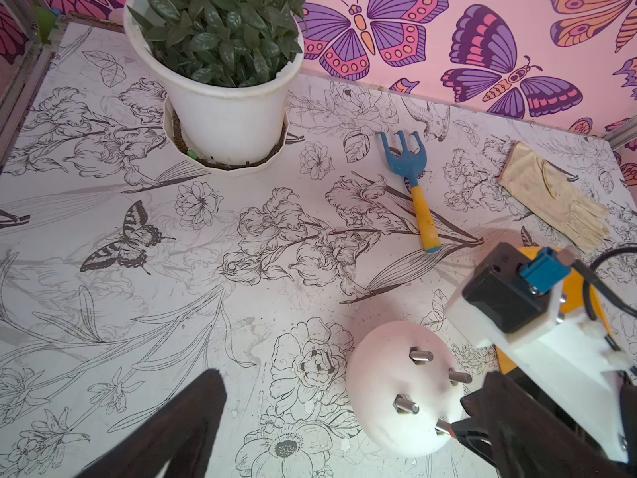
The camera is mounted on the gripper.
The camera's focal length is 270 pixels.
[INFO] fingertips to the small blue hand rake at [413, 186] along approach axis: 14 inches
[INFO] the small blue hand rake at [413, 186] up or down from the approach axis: down
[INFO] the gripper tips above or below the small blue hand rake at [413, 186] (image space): below
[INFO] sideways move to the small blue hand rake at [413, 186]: 4 inches to the right
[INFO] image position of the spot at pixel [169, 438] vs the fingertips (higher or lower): lower
